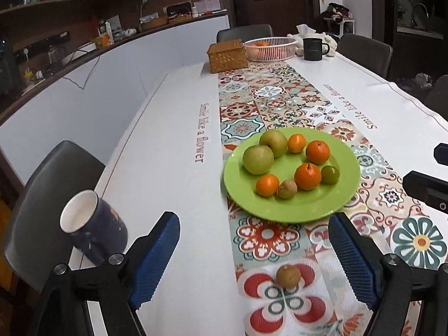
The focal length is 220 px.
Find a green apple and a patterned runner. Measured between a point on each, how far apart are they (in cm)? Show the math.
Green apple: at (273, 139), depth ≈ 36.5 cm
Patterned runner: at (305, 330), depth ≈ 17.3 cm
Gap across the image ≈ 21.0 cm
Depth gap = 36.5 - 17.3 = 19.2 cm
Distance = √(gap across the image² + depth gap²) = √(21.0² + 19.2²) = 28.5 cm
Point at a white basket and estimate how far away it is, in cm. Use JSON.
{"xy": [281, 48], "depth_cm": 86.6}
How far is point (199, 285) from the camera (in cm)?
22.8
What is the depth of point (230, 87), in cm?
71.0
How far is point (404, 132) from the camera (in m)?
0.412
